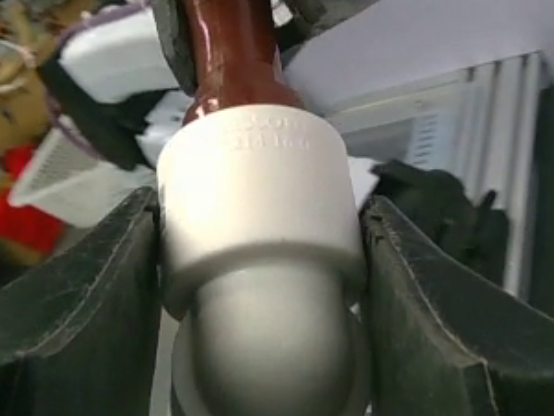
Relative to the camera, the spot at (462, 116) sits at a depth of 723 millimetres.
By my estimate, the spot at (177, 229) is 126 millimetres from the camera.
The segment joining the spot at (69, 365) and the spot at (420, 223) has a length of 418 millimetres.
As for the spot at (420, 223) and the spot at (288, 186), the farther away is the spot at (420, 223).
